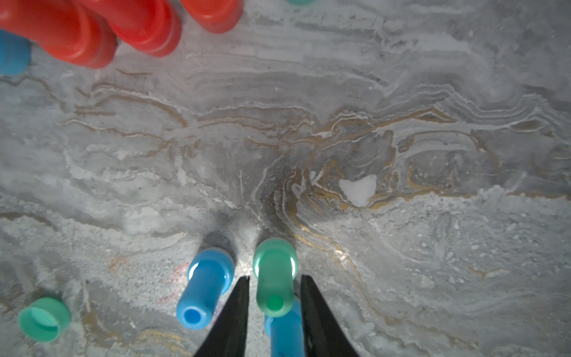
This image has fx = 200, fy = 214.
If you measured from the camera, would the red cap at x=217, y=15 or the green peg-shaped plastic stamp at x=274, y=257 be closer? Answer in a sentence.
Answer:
The nearer to the camera, of the red cap at x=217, y=15 and the green peg-shaped plastic stamp at x=274, y=257, is the red cap.
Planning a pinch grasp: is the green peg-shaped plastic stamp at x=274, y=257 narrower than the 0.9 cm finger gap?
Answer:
no
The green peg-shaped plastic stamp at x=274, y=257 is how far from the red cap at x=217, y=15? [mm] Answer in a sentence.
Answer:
In the real scene, the red cap at x=217, y=15 and the green peg-shaped plastic stamp at x=274, y=257 are separated by 109 mm, point to point.
